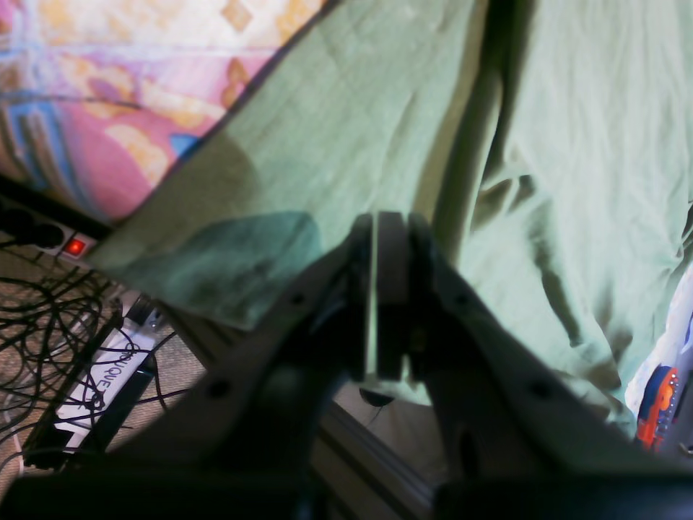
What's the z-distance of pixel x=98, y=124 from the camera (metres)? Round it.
0.11 metres.
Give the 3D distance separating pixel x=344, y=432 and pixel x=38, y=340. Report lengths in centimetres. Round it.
65 centimetres.
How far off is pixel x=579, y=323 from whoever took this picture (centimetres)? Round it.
30 centimetres.
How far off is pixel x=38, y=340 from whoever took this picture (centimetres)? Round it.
74 centimetres.
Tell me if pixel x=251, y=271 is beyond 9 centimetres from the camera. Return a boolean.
True
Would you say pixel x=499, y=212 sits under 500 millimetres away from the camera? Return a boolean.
True
